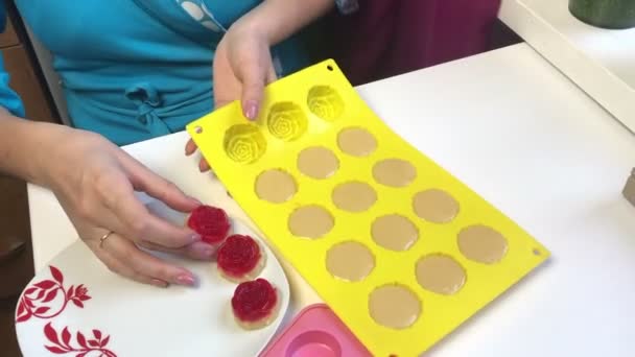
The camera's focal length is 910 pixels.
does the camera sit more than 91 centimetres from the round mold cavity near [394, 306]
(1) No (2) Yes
(1)
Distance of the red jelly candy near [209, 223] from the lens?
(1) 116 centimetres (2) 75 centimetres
(2)
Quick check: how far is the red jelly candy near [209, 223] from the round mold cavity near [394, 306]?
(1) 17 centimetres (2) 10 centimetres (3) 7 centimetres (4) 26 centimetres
(1)
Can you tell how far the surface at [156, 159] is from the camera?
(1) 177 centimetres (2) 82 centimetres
(2)
